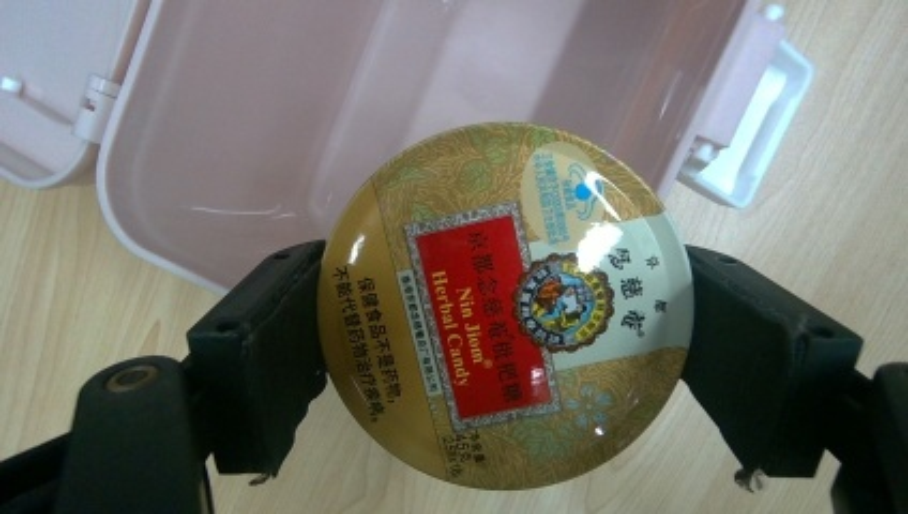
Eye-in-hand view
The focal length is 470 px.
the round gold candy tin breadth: 2.7 inches.
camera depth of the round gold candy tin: 3.3 inches.
